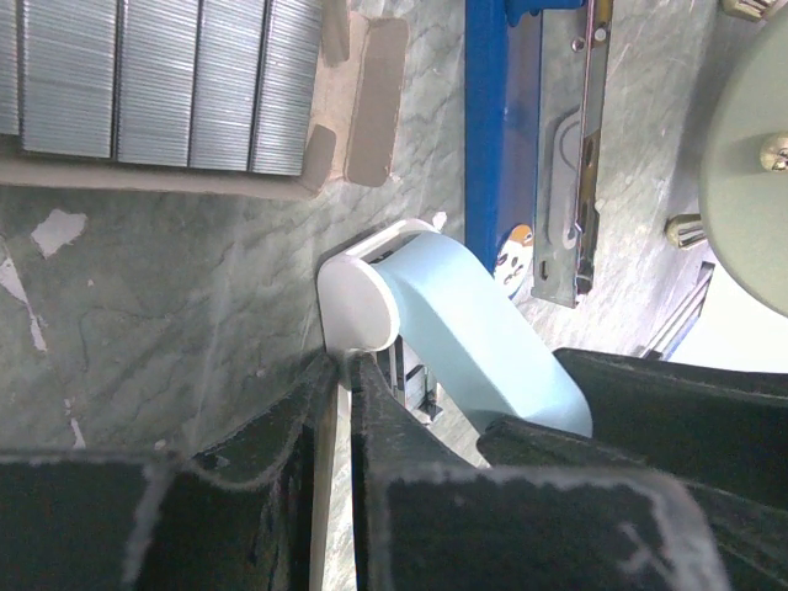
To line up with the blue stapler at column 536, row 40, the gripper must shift right.
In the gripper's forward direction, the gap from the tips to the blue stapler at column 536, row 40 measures 7 cm.
